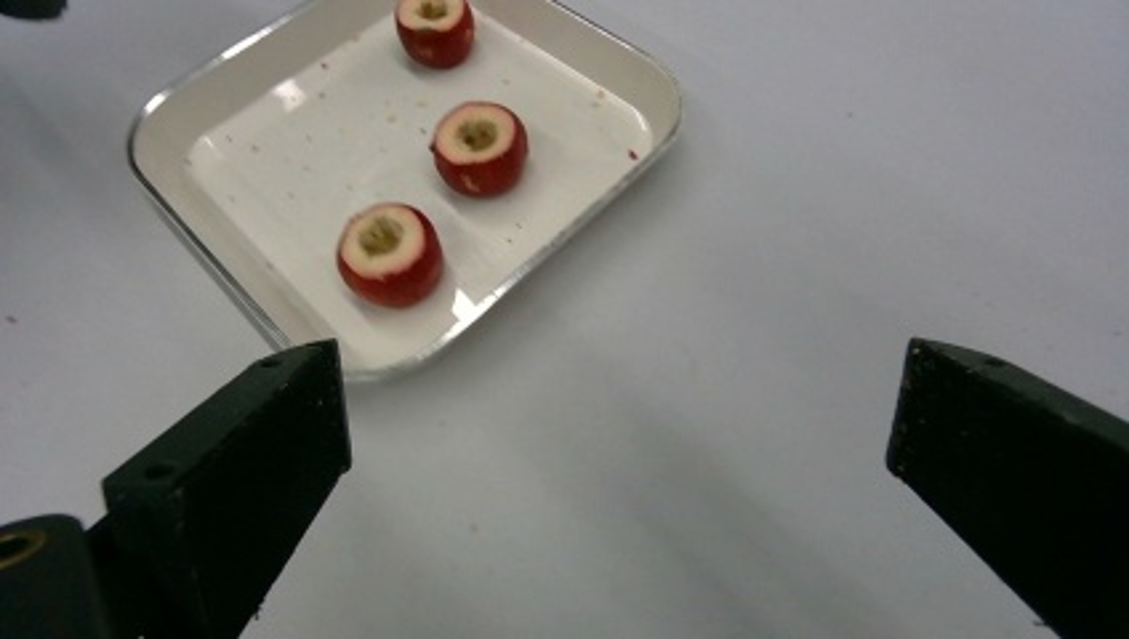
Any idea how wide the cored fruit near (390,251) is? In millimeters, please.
about 29 mm

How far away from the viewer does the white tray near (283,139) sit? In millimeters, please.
about 212 mm

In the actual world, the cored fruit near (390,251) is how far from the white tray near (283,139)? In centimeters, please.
about 8.5 cm

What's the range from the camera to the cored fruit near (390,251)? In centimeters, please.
about 16.6 cm

